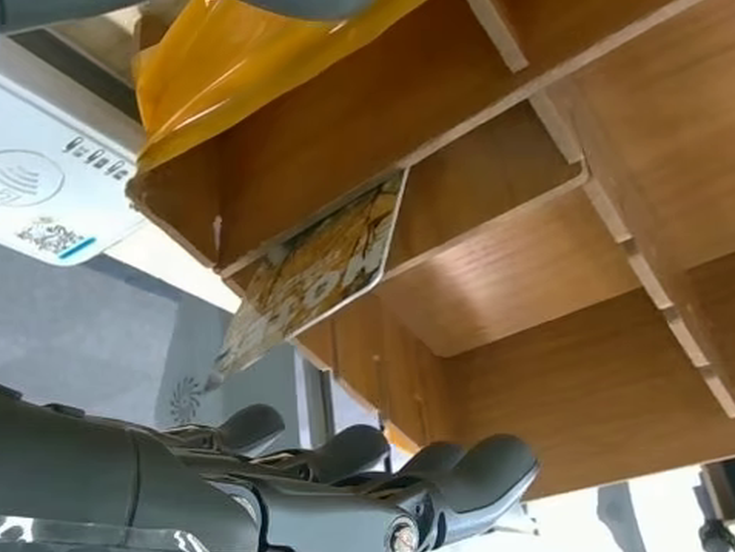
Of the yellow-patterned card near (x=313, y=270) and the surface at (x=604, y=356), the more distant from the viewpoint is the surface at (x=604, y=356).
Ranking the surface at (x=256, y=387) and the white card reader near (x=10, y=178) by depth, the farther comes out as the surface at (x=256, y=387).
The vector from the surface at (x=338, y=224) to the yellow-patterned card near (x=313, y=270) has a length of two centimetres.
